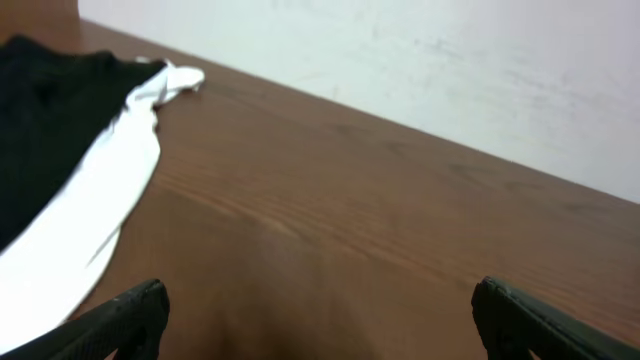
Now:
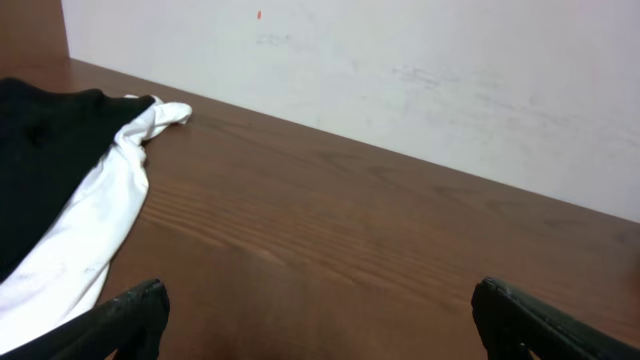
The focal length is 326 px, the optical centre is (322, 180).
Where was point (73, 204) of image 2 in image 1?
[83, 167]
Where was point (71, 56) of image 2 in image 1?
[81, 16]
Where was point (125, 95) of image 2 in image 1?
[136, 57]
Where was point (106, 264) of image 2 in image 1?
[117, 229]
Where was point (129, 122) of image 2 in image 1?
[141, 86]
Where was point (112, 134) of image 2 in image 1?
[123, 97]
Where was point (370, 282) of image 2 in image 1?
[384, 259]
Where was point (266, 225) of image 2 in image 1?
[279, 197]
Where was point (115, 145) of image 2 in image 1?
[126, 109]
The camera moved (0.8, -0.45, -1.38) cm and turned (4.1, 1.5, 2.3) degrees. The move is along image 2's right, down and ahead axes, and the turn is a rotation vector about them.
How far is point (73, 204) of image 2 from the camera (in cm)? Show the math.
Match in image 1: (83, 167)
Lens distortion: small
With the camera's turn undone = (83, 167) rotated by (-4.1, -1.5, -2.3) degrees = (70, 200)
Shift in y = 200 - 204 = -4 px, too small to triangulate
Depth by eye ~ 30.4 cm
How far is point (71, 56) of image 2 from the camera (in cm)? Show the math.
Match in image 1: (81, 16)
Lens distortion: small
With the camera's turn undone = (81, 16) rotated by (-4.1, -1.5, -2.3) degrees = (70, 51)
Shift in y = 51 - 56 = -5 px, too small to triangulate
Depth by eye ~ 62.5 cm
